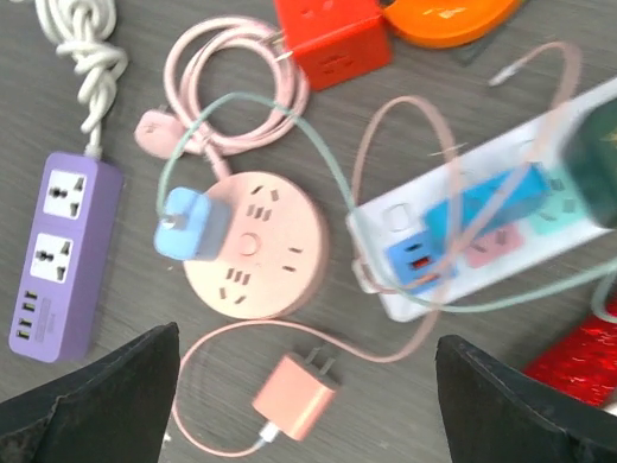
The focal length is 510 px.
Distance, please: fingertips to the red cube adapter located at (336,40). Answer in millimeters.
Roughly 232 mm.

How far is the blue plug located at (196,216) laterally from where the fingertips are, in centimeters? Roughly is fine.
7 cm to the left.

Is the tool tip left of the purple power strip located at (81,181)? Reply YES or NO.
NO.

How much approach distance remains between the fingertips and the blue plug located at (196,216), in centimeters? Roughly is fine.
Roughly 15 cm.

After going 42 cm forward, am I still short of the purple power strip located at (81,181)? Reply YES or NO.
NO.

